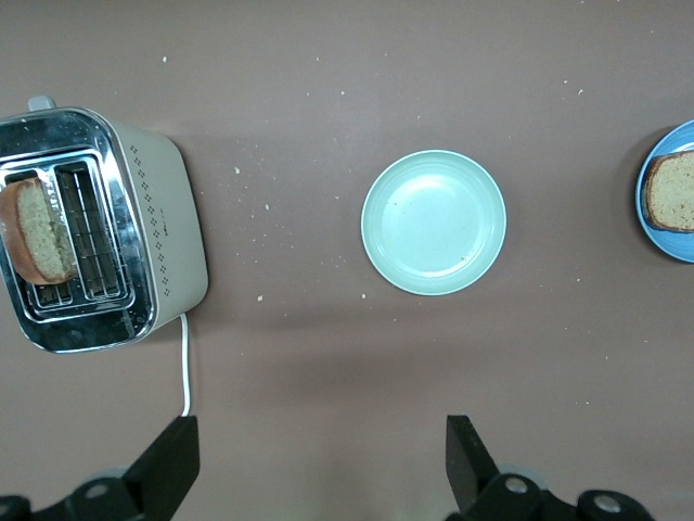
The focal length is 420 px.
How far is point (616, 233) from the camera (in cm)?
59.6
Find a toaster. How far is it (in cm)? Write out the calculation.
Location: (114, 179)
Edges: (80, 108), (114, 347)
Size in the image = √((114 - 80)² + (347 - 108)²) = 241 px
Actual size ≈ 24.2 cm
Distance = focal length · actual size / size in the image = 420 · 24.2 / 241 = 42.2 cm
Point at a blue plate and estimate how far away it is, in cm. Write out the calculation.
Location: (435, 211)
Edges: (381, 274), (485, 171)
Size in the image = √((485 - 381)² + (274 - 171)²) = 146 px
Actual size ≈ 19.8 cm
Distance = focal length · actual size / size in the image = 420 · 19.8 / 146 = 57.0 cm
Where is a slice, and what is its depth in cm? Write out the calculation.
Location: (37, 243)
Edges: (20, 182), (48, 283)
Size in the image = √((48 - 20)² + (283 - 182)²) = 105 px
Actual size ≈ 9.8 cm
Distance = focal length · actual size / size in the image = 420 · 9.8 / 105 = 39.2 cm
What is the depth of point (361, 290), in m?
0.613
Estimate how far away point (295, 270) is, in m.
0.610
